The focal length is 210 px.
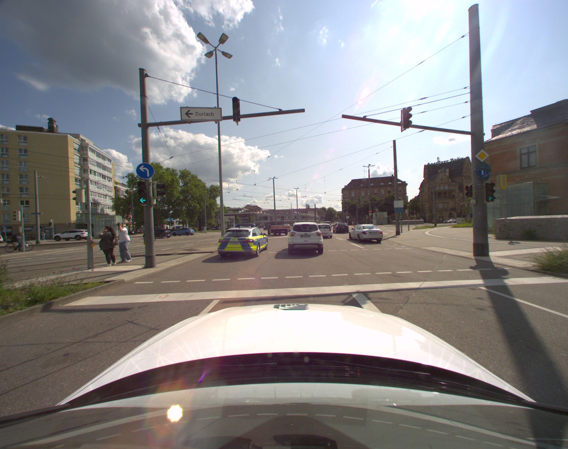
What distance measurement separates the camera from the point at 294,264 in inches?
317

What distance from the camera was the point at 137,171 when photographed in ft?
25.4

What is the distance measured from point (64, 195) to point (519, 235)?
7257 cm

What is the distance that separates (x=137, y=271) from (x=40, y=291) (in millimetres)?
3030

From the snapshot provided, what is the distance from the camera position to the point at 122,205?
56202mm

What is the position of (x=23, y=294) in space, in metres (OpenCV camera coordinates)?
(-5.39, 1.44, 4.34)

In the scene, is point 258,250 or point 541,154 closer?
point 258,250

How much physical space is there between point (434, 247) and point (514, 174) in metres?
23.6

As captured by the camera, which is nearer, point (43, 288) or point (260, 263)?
point (43, 288)

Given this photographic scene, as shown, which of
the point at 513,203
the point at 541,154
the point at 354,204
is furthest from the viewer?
the point at 354,204

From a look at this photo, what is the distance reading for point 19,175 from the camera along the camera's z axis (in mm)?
44899

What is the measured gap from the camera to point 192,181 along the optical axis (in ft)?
221

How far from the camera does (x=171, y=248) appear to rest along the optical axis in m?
15.5

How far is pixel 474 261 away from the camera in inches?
322

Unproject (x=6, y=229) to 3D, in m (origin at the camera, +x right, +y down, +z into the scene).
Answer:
(-51.39, 1.15, 38.82)

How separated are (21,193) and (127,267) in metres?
62.6

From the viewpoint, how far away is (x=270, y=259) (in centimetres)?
946

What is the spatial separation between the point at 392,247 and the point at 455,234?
379 inches

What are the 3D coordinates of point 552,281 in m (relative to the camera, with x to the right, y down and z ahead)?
(6.63, 1.44, 5.33)

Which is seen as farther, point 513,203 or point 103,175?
point 103,175

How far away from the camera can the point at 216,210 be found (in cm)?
7962

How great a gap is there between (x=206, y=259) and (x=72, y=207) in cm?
5944

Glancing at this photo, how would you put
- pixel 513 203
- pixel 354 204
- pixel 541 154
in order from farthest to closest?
pixel 354 204 > pixel 541 154 > pixel 513 203
